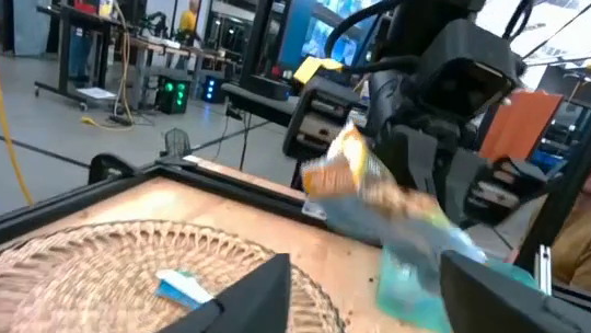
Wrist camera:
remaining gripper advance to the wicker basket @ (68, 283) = 20.3 centimeters.
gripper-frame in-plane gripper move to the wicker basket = 27.2 centimeters to the left; 14.1 centimeters down.
